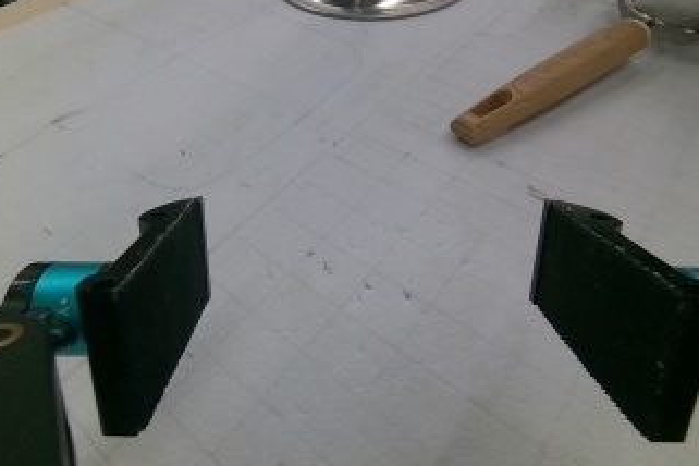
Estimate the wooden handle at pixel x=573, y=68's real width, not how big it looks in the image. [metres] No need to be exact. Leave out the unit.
0.02
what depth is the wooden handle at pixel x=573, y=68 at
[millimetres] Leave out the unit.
225
